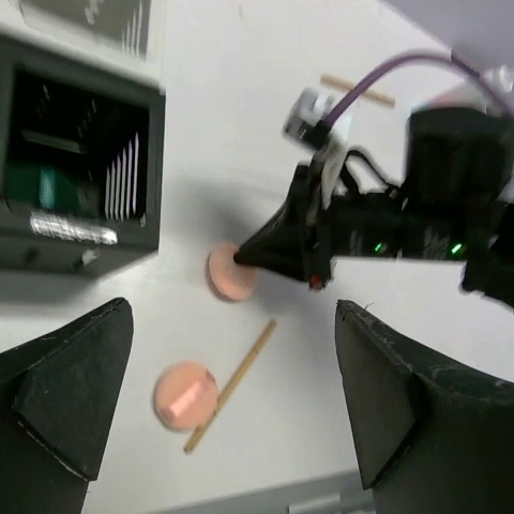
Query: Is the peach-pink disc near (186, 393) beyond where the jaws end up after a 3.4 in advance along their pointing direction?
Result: no
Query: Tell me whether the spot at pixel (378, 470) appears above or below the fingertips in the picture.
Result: below
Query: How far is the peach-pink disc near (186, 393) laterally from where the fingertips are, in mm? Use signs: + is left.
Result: +48
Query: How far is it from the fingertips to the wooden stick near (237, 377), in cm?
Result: 27.8
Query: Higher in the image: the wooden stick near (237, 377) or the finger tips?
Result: the finger tips
